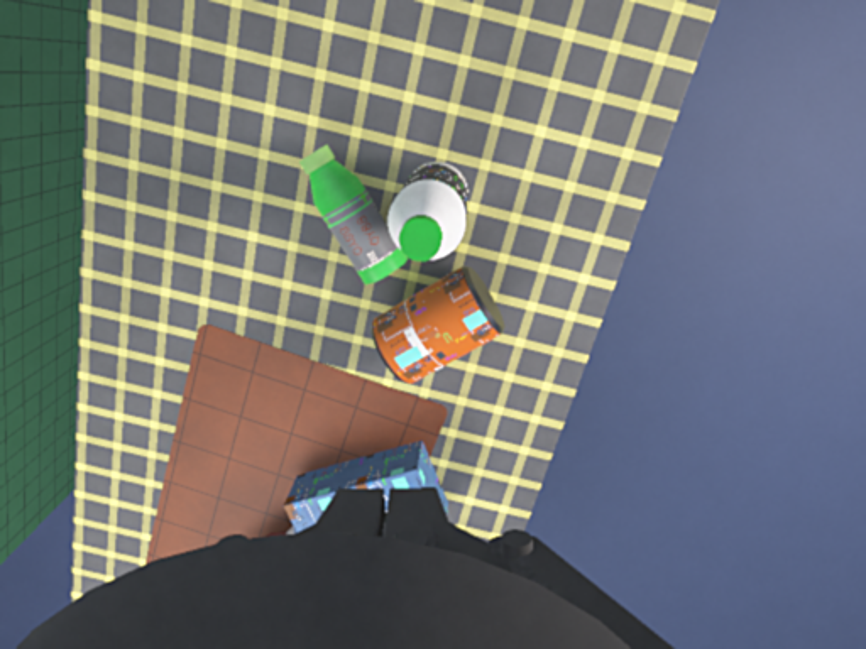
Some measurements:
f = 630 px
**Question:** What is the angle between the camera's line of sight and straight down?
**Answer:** around 22°

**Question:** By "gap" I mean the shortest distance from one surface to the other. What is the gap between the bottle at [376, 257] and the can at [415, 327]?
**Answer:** around 3.2 cm

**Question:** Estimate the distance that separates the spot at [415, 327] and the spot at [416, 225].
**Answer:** around 16.5 cm

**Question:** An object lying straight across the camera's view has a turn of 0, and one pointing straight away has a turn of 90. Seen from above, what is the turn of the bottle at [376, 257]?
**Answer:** around 60°

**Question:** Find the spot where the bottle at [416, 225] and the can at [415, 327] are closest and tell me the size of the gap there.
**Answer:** around 3.7 cm

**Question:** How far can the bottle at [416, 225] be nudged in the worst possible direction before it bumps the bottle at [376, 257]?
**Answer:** around 2.2 cm

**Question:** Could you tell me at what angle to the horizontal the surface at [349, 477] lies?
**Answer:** around 90°

